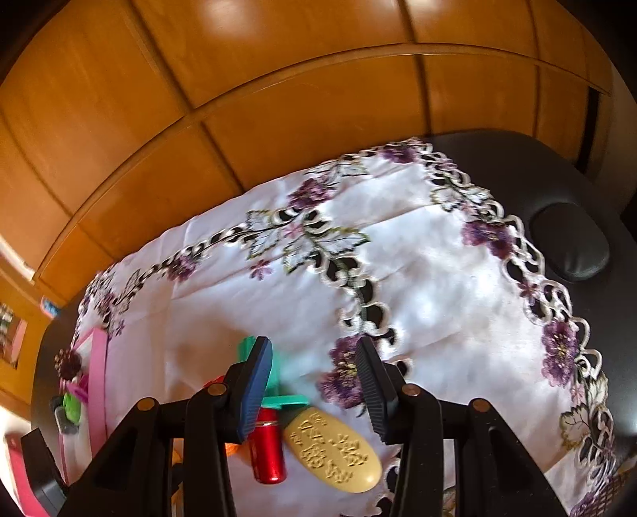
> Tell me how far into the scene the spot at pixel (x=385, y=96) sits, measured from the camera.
roughly 32.2 centimeters
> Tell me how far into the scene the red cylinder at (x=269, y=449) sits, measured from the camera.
roughly 14.1 centimeters
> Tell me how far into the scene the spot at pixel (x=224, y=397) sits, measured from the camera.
roughly 7.2 centimeters
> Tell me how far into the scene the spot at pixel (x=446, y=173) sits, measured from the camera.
roughly 26.9 centimeters
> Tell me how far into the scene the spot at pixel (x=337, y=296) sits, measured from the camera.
roughly 22.4 centimeters
